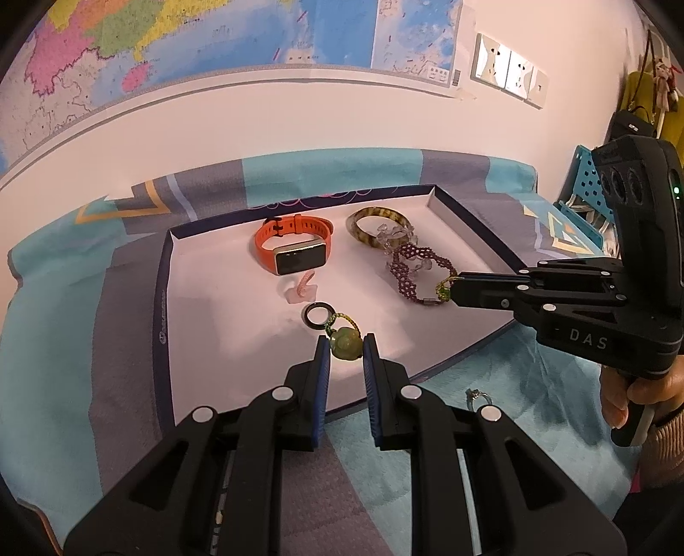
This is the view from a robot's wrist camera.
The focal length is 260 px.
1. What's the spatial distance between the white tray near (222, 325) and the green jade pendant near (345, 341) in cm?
10.0cm
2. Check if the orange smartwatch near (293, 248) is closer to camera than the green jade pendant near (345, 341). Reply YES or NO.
NO
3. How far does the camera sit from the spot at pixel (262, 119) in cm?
25.5cm
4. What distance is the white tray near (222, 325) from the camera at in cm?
17.1cm
